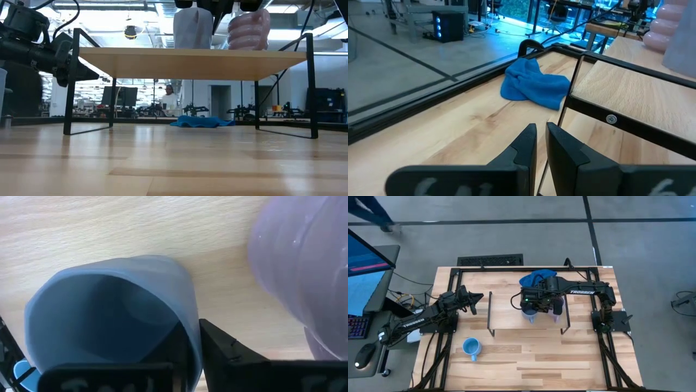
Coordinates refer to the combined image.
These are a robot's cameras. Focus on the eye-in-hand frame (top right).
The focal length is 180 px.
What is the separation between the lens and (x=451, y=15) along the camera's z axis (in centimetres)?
302.8

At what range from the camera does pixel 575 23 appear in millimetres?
4528

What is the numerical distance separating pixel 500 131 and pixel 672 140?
9.19 inches

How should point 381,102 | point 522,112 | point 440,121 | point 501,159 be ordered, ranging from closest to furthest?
point 501,159
point 440,121
point 522,112
point 381,102

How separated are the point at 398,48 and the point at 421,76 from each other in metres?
1.043

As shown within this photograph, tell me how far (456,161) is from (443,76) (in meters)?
2.187

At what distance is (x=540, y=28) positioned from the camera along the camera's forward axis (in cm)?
487.0

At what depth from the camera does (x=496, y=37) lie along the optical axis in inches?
154.78

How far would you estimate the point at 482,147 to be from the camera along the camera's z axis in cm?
26.6

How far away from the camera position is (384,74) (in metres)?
2.050

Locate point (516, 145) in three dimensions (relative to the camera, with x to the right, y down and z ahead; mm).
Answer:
(-3, 19, 73)

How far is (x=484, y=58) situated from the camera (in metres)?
2.839

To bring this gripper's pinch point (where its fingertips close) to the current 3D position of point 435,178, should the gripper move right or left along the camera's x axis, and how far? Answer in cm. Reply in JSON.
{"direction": "left", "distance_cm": 2.8}

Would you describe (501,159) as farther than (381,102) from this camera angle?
No

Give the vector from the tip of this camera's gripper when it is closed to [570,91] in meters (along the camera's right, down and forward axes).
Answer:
(0.027, -0.026, 0.030)

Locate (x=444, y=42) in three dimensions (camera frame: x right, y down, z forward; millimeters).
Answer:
(-1451, -1041, 3188)

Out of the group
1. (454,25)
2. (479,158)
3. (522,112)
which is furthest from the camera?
(454,25)

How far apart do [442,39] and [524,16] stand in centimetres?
261.6

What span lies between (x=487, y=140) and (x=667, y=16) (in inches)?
15.62

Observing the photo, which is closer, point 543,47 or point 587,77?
point 587,77

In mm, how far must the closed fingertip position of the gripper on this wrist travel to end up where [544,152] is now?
179

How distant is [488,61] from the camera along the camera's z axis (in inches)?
108.49

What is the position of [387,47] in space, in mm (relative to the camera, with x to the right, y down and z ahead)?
(-2094, -803, 2676)

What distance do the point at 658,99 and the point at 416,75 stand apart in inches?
96.95

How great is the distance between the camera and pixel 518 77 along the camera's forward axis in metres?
0.425

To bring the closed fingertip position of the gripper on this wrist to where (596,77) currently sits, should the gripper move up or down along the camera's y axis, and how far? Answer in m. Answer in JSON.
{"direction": "up", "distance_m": 0.041}

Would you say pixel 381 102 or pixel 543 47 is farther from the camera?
pixel 381 102
